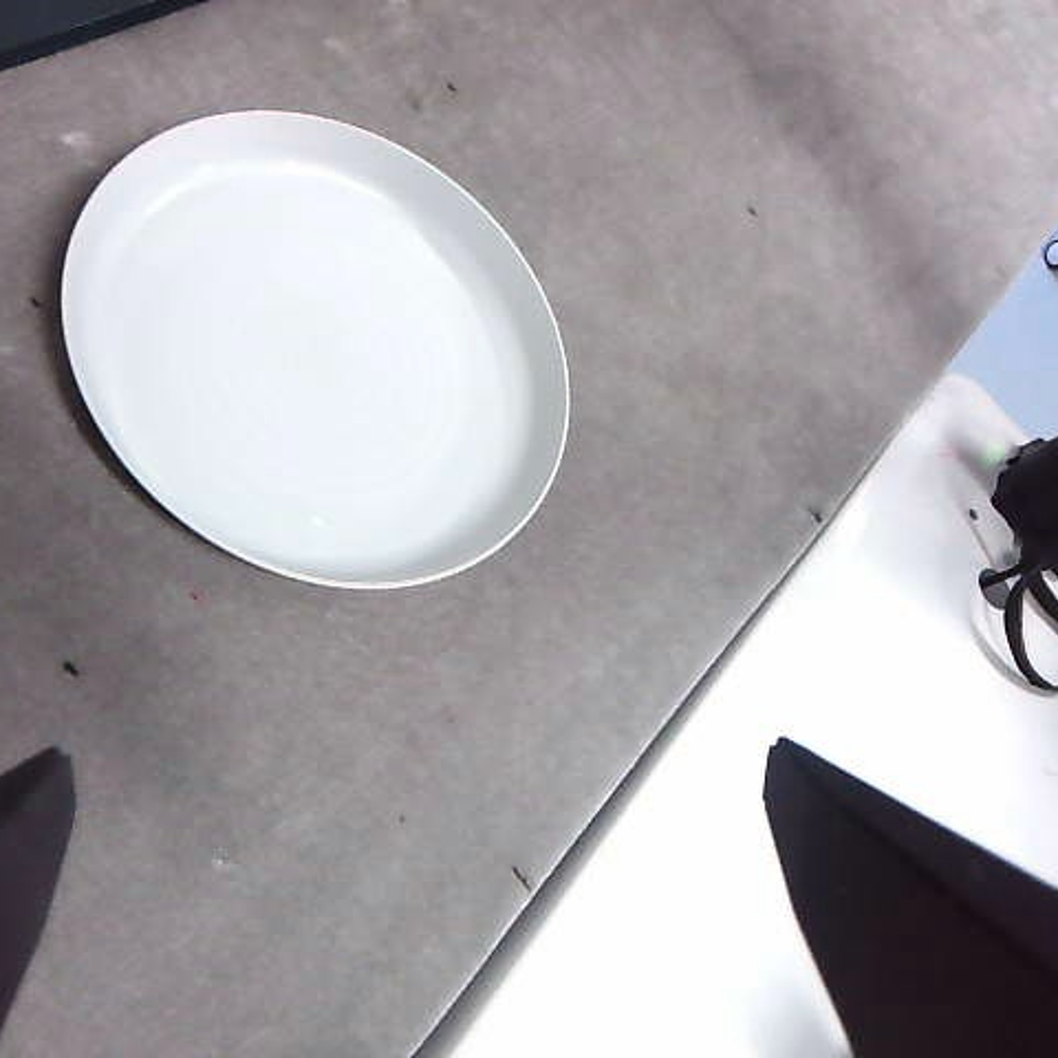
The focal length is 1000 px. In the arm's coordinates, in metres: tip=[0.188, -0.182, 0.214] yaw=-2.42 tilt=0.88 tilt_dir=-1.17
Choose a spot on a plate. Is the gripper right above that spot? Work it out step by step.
Plate: pixel (314, 342)
Going straight down, the gripper lands at: (185, 917)
Offset right in the picture ≈ 0.024 m
Offset up in the picture ≈ 0.195 m
Picture right, in the arm's axes = (cos(yaw), sin(yaw)) = (cos(-2.42), sin(-2.42)) = (-0.751, -0.661)
Picture up, in the arm's axes = (-sin(yaw), cos(yaw)) = (0.661, -0.751)
Move = offset right * picture right + offset up * picture up = 0.024 * (-0.751, -0.661) + 0.195 * (0.661, -0.751) = (0.111, -0.162) m
Target = tip + move = (0.188, -0.182) + (0.111, -0.162) = (0.299, -0.344) m
Distance to move = sqrt(0.111^2 + (-0.162)^2) = 0.196 m
Lined up (within 0.02 m)? 0.196 >= 0.02, so no
